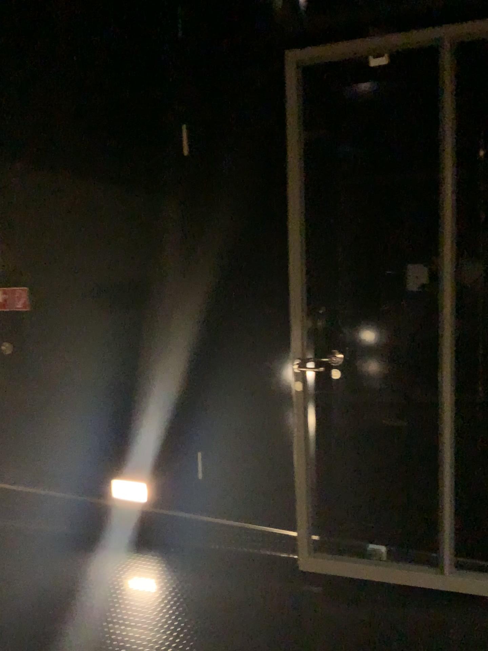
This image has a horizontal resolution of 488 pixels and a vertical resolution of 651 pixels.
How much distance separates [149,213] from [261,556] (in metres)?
2.01

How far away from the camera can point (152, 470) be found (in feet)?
10.8

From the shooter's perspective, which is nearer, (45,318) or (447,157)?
(447,157)

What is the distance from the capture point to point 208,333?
10.1ft

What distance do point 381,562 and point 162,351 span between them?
1.63 metres

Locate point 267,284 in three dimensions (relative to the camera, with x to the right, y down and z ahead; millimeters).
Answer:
(127, -178, 2885)

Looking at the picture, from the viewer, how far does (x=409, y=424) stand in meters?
2.61

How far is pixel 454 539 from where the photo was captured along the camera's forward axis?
8.21 ft

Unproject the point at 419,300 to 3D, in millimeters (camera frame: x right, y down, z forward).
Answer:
(814, -84, 2502)

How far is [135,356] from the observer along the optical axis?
3.28m

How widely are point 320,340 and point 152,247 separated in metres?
1.11

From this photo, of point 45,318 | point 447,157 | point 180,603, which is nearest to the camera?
point 447,157

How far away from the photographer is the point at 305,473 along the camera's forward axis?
2896mm

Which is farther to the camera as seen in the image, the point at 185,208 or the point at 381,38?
the point at 185,208

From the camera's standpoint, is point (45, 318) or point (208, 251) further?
point (45, 318)

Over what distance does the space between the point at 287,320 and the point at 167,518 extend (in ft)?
4.81

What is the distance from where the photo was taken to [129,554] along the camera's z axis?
317cm

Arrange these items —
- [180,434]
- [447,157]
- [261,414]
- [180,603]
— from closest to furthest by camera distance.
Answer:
1. [447,157]
2. [180,603]
3. [261,414]
4. [180,434]

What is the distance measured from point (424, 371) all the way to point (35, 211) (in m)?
2.53

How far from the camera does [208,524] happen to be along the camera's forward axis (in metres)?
3.18

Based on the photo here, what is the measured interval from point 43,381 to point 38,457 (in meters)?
0.54

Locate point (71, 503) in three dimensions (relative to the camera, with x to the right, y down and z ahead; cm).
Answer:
(-115, 123, 362)

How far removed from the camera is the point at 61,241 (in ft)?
11.2
